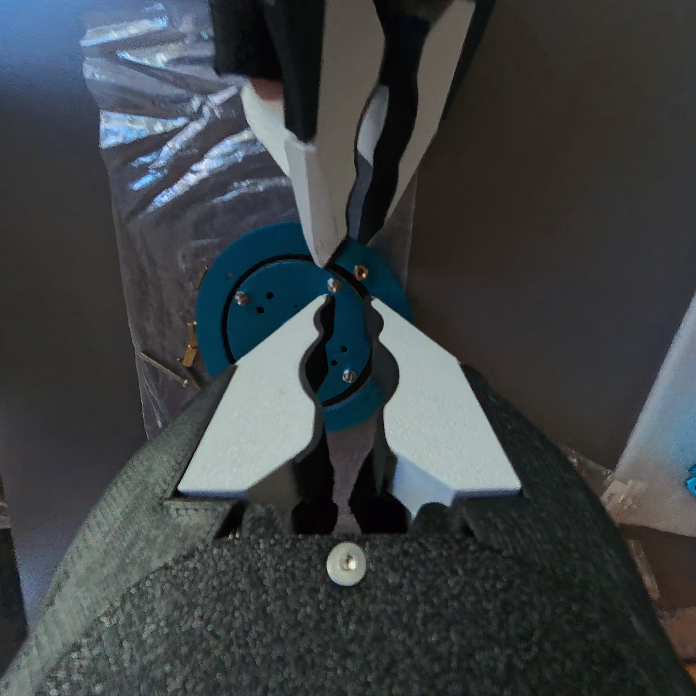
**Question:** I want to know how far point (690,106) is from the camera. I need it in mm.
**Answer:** Approximately 148 mm.

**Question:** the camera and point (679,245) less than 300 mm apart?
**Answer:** Yes.

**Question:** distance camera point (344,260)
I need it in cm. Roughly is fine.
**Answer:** Approximately 17 cm.

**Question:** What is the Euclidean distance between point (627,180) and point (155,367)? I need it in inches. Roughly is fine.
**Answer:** Approximately 12 in.

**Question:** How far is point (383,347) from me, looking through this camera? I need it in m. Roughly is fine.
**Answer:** Approximately 0.10 m.

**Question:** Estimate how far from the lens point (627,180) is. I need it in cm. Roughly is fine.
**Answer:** Approximately 16 cm.

